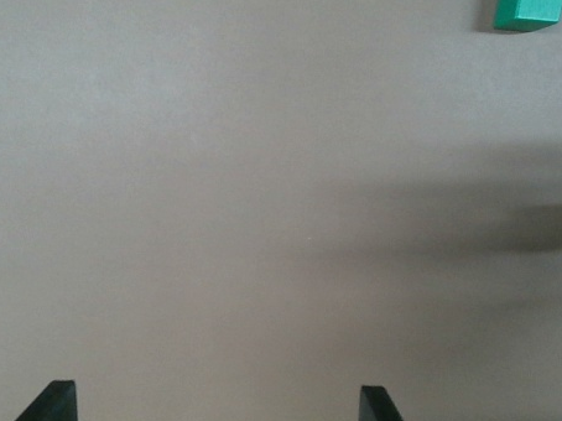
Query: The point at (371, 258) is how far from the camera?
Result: About 632 millimeters.
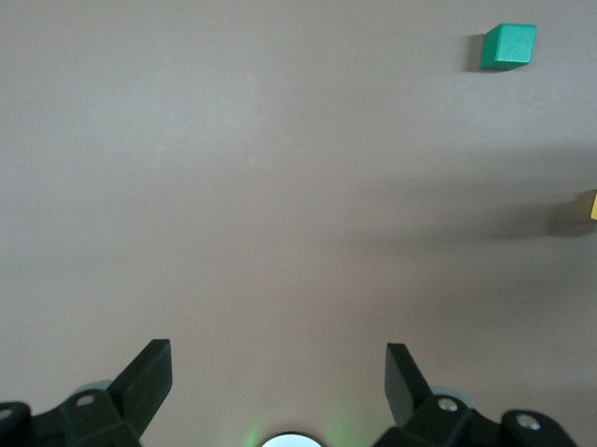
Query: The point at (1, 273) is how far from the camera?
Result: About 651 millimeters.
